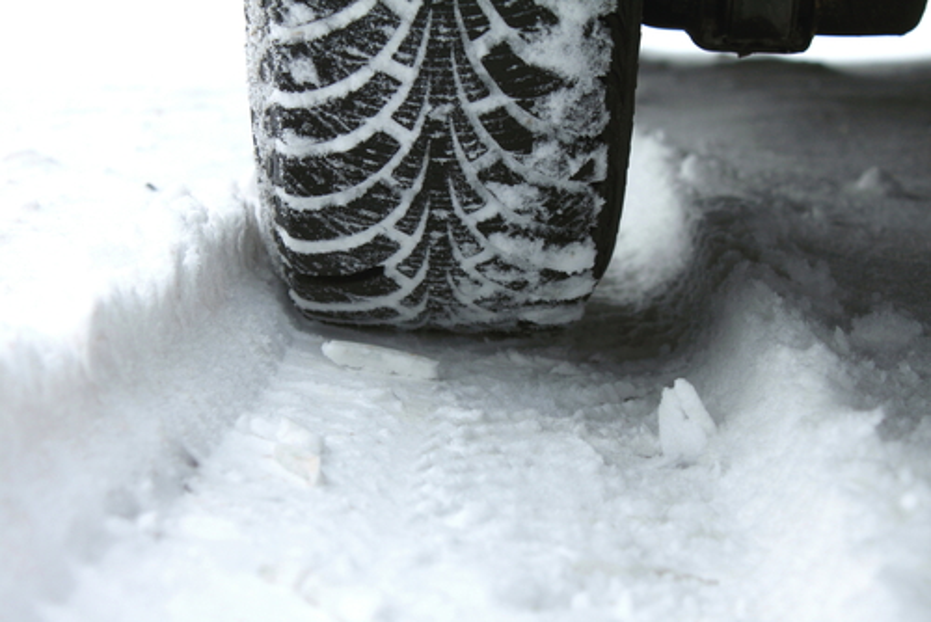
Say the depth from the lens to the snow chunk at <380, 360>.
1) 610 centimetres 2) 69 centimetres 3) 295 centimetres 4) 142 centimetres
2) 69 centimetres
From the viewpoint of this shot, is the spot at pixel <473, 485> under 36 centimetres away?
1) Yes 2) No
2) No
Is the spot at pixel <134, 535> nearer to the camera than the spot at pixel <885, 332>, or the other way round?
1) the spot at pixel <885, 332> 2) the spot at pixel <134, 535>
2) the spot at pixel <134, 535>
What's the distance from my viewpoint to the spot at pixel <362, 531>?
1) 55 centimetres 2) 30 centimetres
1) 55 centimetres
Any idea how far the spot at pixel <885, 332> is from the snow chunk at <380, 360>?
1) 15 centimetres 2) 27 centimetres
2) 27 centimetres
